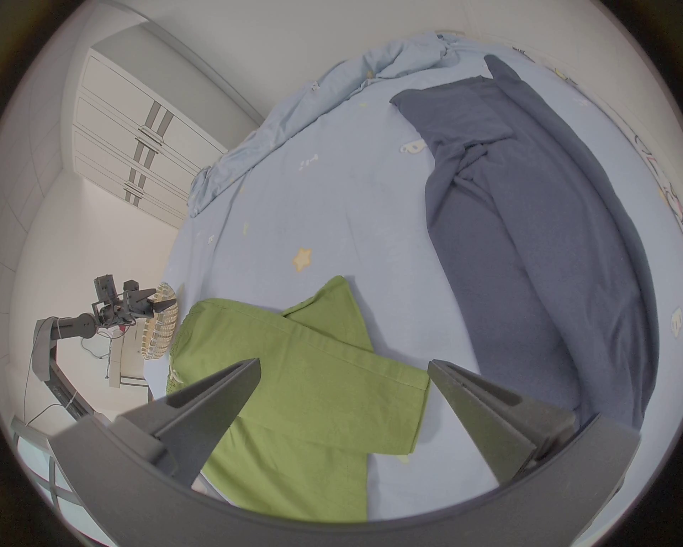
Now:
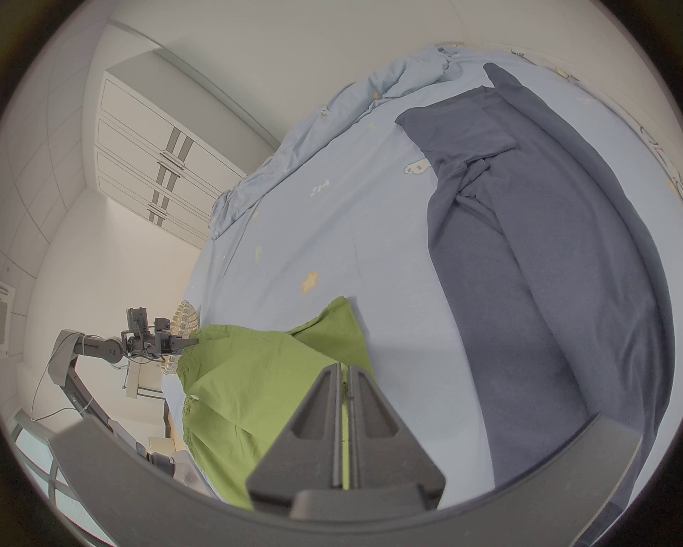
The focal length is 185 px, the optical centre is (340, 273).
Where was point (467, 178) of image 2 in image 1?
[464, 161]
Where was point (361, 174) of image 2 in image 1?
[355, 150]
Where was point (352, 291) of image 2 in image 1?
[350, 270]
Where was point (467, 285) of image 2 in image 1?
[465, 263]
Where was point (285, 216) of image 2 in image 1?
[271, 192]
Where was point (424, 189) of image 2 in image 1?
[420, 168]
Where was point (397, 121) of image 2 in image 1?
[392, 101]
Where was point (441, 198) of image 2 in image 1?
[439, 179]
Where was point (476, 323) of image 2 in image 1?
[475, 301]
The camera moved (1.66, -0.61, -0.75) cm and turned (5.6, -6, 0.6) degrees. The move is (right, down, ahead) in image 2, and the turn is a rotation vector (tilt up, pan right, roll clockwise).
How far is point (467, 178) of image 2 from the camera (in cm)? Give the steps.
Match in image 1: (464, 161)
Lens distortion: too large to triangulate
Depth: about 17.1 cm
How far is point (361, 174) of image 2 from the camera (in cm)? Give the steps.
Match in image 1: (355, 150)
Lens distortion: too large to triangulate
Depth: about 31.3 cm
